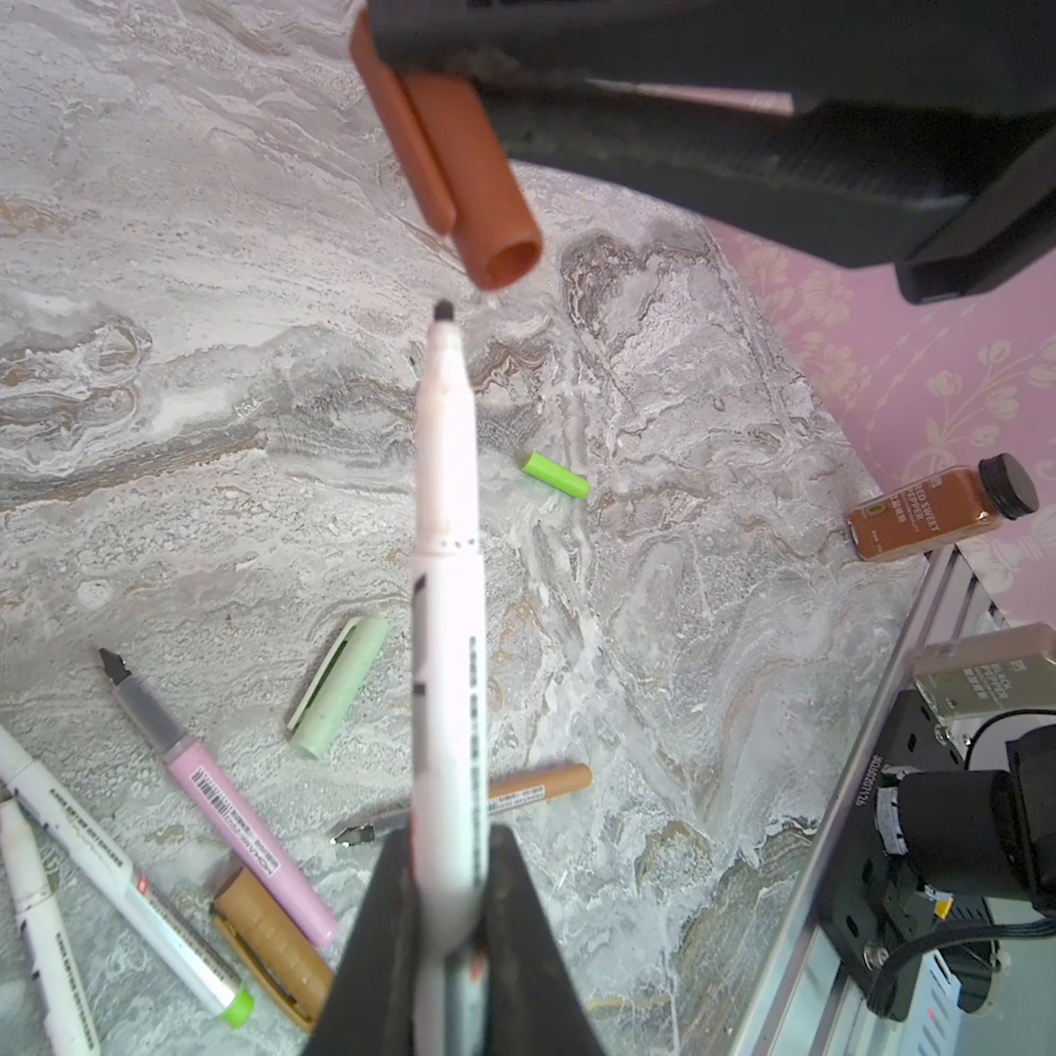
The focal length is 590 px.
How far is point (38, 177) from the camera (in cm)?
25.6
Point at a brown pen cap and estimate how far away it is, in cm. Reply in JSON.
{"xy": [294, 973], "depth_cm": 19.6}
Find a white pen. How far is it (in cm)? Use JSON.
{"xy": [446, 804], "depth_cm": 7.7}
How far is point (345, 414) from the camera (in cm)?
29.0
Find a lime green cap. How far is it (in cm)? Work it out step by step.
Position in the image: (540, 467)
Endpoints: (526, 460), (589, 492)
Apparent span = sqrt((589 - 526)^2 + (492 - 460)^2) = 71 px
Physical span ≈ 4.2 cm
Distance from the camera = focal length * physical span / apparent span = 590 * 4.2 / 71 = 34.9 cm
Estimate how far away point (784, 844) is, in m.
0.333
